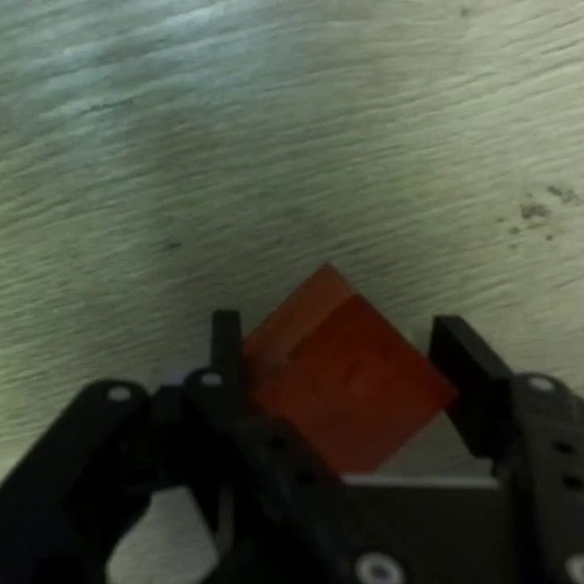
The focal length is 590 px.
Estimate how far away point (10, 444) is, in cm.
19.3
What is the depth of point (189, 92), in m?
0.17
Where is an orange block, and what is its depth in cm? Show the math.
Location: (355, 374)
Edges: (272, 313), (405, 443)
Size in the image = √((405 - 272)² + (443 - 313)²) = 186 px
Real size ≈ 4.9 cm
Depth = focal length × real size / size in the image = 590 × 4.9 / 186 = 15.5 cm
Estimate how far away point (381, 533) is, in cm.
7.4
